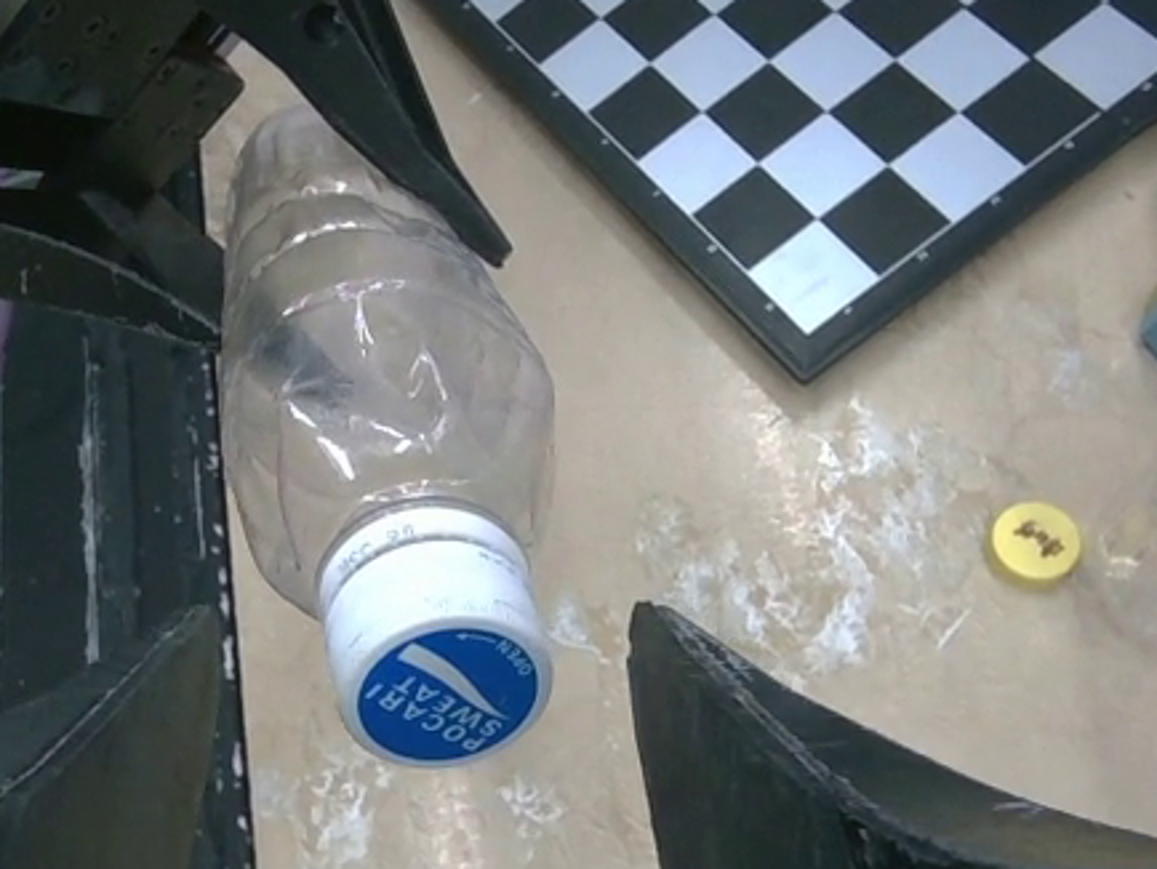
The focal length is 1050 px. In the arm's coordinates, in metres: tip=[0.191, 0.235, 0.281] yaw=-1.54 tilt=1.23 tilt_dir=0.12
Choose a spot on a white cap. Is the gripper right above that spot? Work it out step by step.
White cap: pixel (435, 635)
Going straight down, the gripper lands at: (419, 629)
Gap right in the image ≈ 0.007 m
Gap up in the image ≈ -0.004 m
Image right, in the arm's axes = (cos(yaw), sin(yaw)) = (cos(-1.54), sin(-1.54)) = (0.031, -1.000)
Image up, in the arm's axes = (-sin(yaw), cos(yaw)) = (1.000, 0.031)
Move = gap right × image right + gap up × image up = 0.007 × (0.031, -1.000) + (-0.004) × (1.000, 0.031) = (-0.004, -0.007) m
Target = tip + move = (0.191, 0.235) + (-0.004, -0.007) = (0.187, 0.228) m
Distance to move = √((-0.004)² + (-0.007)²) = 0.008 m
Lined up (within 0.02 m)? 0.008 < 0.02, so yes
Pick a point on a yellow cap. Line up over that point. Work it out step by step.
Yellow cap: pixel (1033, 539)
Going straight down, the gripper lands at: (419, 629)
Gap right in the image ≈ 0.159 m
Gap up in the image ≈ 0.079 m
Image right, in the arm's axes = (cos(yaw), sin(yaw)) = (cos(-1.54), sin(-1.54)) = (0.031, -1.000)
Image up, in the arm's axes = (-sin(yaw), cos(yaw)) = (1.000, 0.031)
Move = gap right × image right + gap up × image up = 0.159 × (0.031, -1.000) + 0.079 × (1.000, 0.031) = (0.084, -0.157) m
Target = tip + move = (0.191, 0.235) + (0.084, -0.157) = (0.275, 0.078) m
Distance to move = √(0.084² + (-0.157)²) = 0.178 m
Lined up before the move (within 0.02 m)? 0.178 ≥ 0.02, so no
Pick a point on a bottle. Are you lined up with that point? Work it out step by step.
Bottle: pixel (387, 393)
Going straight down, the gripper lands at: (419, 629)
Gap right in the image ≈ -0.005 m
Gap up in the image ≈ 0.037 m
Image right, in the arm's axes = (cos(yaw), sin(yaw)) = (cos(-1.54), sin(-1.54)) = (0.031, -1.000)
Image up, in the arm's axes = (-sin(yaw), cos(yaw)) = (1.000, 0.031)
Move = gap right × image right + gap up × image up = -0.005 × (0.031, -1.000) + 0.037 × (1.000, 0.031) = (0.037, 0.006) m
Target = tip + move = (0.191, 0.235) + (0.037, 0.006) = (0.228, 0.241) m
Distance to move = √(0.037² + 0.006²) = 0.037 m
Lined up (within 0.02 m)? 0.037 ≥ 0.02, so no
